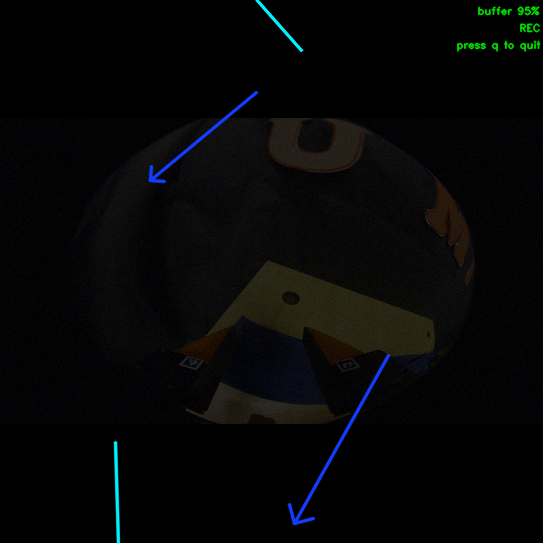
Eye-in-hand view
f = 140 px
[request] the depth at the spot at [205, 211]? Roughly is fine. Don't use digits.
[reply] Forty-two centimetres.
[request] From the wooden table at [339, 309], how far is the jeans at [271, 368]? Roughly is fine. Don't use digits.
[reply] Thirty-one centimetres.
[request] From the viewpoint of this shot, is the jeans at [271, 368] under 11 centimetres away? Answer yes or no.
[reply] No.
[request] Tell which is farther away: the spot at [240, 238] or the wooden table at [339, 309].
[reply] The spot at [240, 238].
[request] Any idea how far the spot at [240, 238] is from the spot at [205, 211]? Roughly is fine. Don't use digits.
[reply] Nineteen centimetres.
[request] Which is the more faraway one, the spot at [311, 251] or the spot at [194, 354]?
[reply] The spot at [311, 251].
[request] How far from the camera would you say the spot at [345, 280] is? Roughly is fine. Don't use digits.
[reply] Forty-seven centimetres.
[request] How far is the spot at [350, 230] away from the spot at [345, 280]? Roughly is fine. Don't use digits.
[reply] Twenty-three centimetres.
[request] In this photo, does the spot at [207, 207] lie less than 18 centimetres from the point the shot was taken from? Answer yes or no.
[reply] No.
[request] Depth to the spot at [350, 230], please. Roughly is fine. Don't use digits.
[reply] Thirty-two centimetres.
